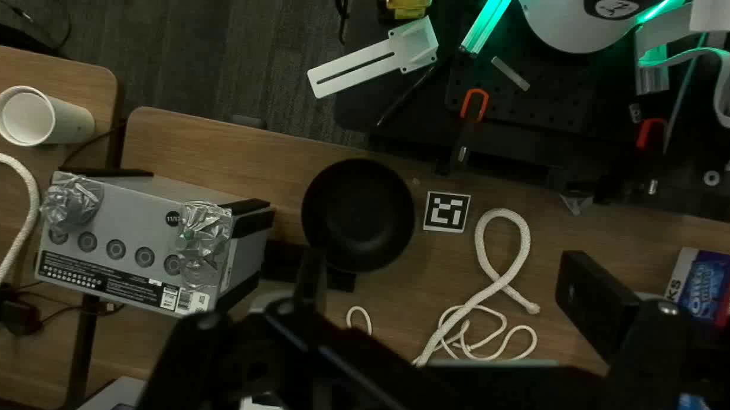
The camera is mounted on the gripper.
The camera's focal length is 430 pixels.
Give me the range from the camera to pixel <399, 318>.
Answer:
72.1 centimetres
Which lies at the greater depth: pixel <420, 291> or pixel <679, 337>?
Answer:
Pixel <420, 291>
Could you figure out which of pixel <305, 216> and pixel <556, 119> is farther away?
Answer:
Pixel <305, 216>
